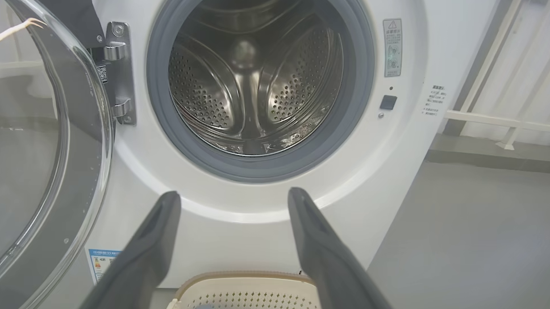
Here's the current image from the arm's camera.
1. camera to the point at 464,111 distance pls
Measure in millimetres.
~1565 mm
2. Let me check the distance from the point at 259,35 to the point at 464,111. Measure in millimetres.
~1345 mm
3. What distance separates the point at 263,77 from the camera (millimetres)?
~742 mm
4. Need depth of the point at 489,150 from the camera. Measure in millimetres.
~1561 mm
5. Is it the point at 442,207 or the point at 50,232 that's farther from the camera?
the point at 442,207
6. Let me know the depth of the point at 259,35. Measure in millimetres.
~690 mm
7. Find the depth of the point at 259,72. Measure in millimetres.
~736 mm
8. How far off is the point at 263,77 from the point at 259,72 (millimetres)?
~18 mm
